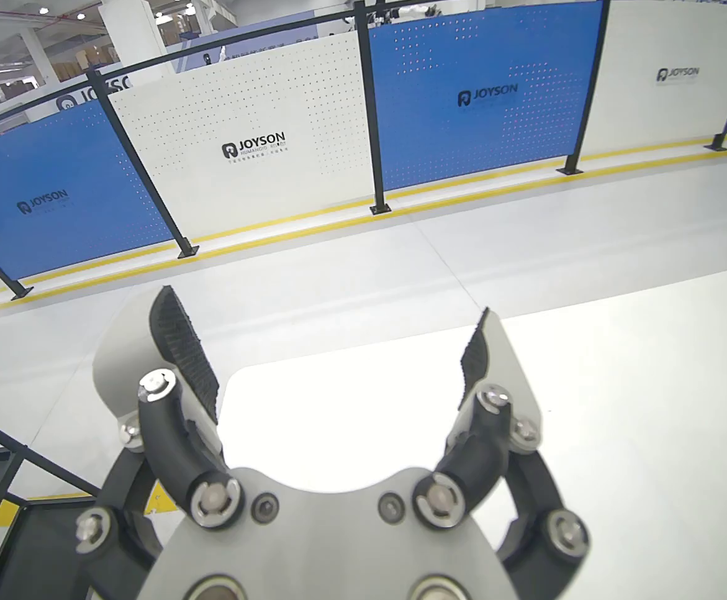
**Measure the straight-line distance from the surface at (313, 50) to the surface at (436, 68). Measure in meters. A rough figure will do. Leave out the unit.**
0.7

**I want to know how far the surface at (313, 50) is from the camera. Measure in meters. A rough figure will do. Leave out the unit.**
1.5

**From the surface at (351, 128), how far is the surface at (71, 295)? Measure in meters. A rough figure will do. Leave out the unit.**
2.1

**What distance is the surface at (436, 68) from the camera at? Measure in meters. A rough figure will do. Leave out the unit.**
1.6

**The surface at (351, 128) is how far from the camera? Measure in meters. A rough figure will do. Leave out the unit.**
1.7

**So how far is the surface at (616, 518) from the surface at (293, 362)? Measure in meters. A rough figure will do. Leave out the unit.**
0.4

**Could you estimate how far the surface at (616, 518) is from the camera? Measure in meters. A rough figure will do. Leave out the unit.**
0.3

